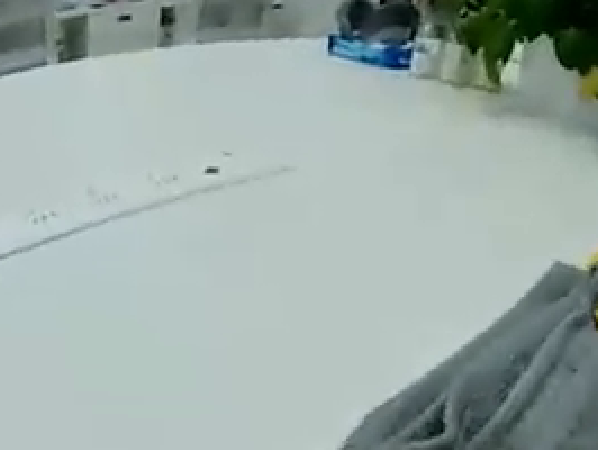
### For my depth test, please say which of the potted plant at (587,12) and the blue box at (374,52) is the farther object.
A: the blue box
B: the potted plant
A

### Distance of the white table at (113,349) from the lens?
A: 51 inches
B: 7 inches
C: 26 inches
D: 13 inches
B

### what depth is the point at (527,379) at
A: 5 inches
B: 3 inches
A

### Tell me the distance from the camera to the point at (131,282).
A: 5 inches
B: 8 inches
B

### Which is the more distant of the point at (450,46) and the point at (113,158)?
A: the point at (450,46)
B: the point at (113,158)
A

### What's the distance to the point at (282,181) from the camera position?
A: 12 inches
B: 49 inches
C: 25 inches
A

